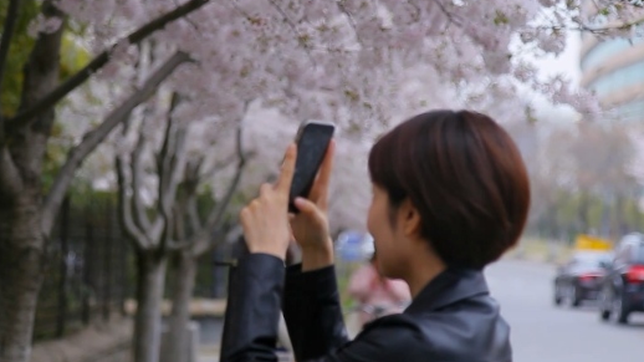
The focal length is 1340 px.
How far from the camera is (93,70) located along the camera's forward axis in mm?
6891

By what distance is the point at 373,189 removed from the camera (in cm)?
233

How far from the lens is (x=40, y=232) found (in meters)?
6.66

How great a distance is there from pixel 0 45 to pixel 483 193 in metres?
4.54

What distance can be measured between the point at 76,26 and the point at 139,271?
88.6 inches

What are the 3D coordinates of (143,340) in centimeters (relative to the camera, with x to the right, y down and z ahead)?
(-155, 138, 1174)

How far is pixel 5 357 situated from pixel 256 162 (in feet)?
43.4

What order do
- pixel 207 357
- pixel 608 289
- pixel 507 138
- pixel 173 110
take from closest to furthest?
pixel 507 138
pixel 173 110
pixel 207 357
pixel 608 289

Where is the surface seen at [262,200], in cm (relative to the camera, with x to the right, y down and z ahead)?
(-10, 3, 231)

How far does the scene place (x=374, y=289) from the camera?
9.72m

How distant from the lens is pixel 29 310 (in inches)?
259

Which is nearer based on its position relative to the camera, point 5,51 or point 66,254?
point 5,51

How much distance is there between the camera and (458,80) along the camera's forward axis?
25.8 ft

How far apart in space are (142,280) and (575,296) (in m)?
25.6

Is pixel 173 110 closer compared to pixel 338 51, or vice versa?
pixel 338 51

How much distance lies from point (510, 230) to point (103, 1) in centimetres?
529

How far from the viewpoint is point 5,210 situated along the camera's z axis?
6.56 m

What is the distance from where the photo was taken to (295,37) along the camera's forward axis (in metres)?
6.84

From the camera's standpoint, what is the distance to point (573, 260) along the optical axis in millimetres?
38477

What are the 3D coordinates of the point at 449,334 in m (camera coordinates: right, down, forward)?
(0.20, 0.24, 2.11)

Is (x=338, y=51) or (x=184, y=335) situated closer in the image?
(x=338, y=51)

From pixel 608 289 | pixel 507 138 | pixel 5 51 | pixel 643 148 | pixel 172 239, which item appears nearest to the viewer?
pixel 507 138

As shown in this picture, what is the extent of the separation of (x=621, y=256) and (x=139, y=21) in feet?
68.9
